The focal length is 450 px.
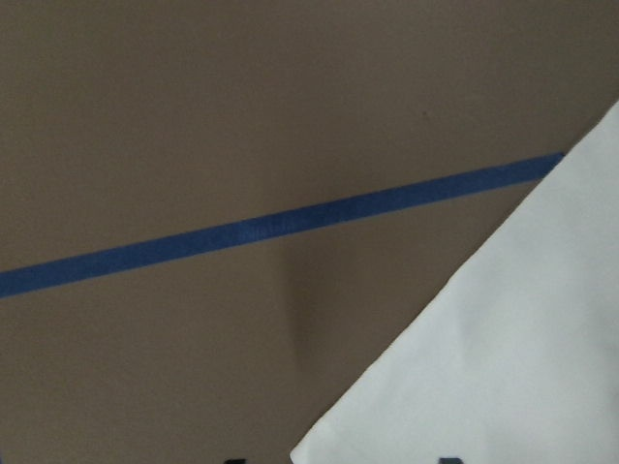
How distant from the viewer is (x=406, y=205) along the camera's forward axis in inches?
7.74

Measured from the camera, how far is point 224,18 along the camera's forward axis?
0.615ft

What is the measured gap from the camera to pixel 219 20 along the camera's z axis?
187 mm

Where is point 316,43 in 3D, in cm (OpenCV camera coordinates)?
(0.3, -8.0, 19.2)

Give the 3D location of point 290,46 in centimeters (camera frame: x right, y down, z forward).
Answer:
(-0.8, -7.8, 19.0)

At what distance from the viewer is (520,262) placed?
201 mm

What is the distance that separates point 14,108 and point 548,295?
0.239 metres

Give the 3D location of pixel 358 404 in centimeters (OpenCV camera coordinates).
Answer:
(2.1, 7.4, 19.2)

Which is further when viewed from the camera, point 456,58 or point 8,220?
point 456,58

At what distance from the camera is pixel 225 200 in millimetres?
187

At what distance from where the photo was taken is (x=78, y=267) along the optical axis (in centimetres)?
18.1

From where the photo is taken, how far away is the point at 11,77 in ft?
0.583

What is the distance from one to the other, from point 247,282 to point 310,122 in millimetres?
73

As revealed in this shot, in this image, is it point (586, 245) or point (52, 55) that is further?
point (586, 245)

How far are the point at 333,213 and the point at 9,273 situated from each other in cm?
13.2

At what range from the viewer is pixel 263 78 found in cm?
18.9

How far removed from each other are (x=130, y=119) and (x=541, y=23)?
0.186 meters

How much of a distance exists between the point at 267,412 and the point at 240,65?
0.146 m

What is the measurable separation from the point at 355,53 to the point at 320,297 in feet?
0.347

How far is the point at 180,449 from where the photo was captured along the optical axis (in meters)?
0.185
